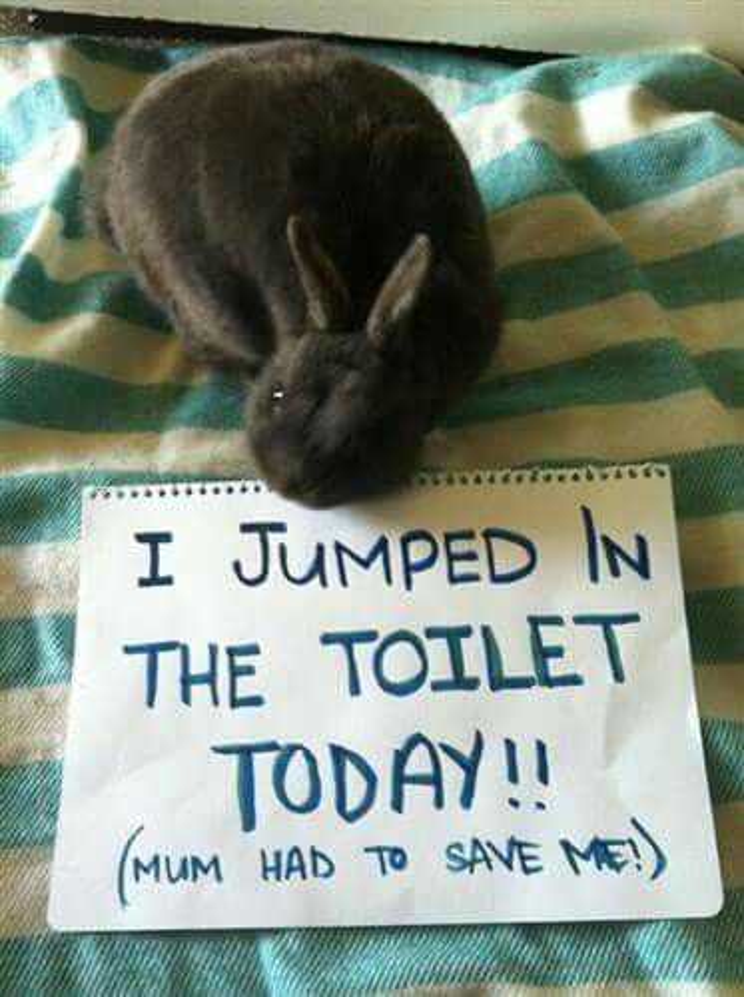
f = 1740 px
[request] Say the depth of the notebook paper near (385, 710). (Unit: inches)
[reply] I'd estimate 32.6 inches.
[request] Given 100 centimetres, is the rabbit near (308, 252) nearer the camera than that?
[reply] yes
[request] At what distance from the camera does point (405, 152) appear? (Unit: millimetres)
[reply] That's 879 millimetres.
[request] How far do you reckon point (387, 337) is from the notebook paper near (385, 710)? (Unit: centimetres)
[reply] It comes to 17.6 centimetres.
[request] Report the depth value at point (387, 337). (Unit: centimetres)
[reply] Approximately 81.6 centimetres.
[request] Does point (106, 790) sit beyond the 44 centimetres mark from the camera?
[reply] yes
